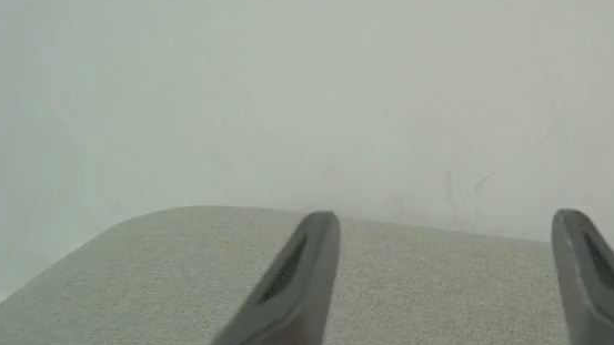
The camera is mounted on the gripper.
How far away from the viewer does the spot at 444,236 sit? 46.8 centimetres.
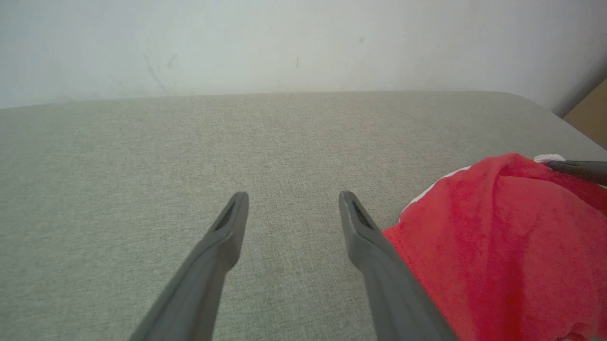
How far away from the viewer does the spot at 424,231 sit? 18.2 centimetres.
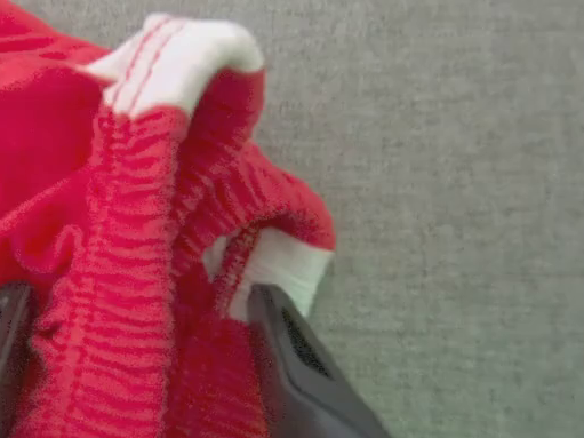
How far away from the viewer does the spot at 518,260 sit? 11.5 centimetres.
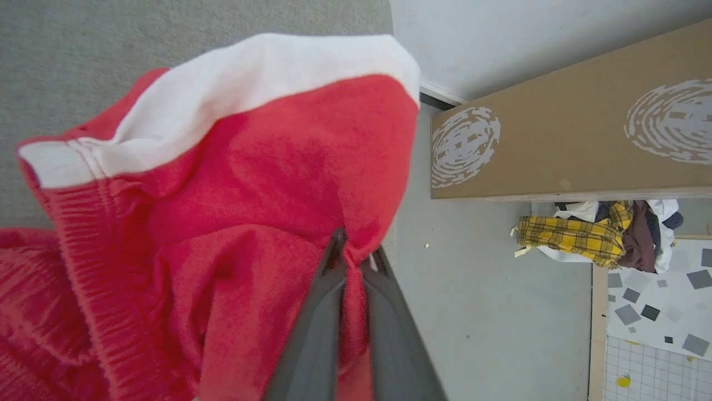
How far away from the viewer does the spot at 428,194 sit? 82.4 centimetres.
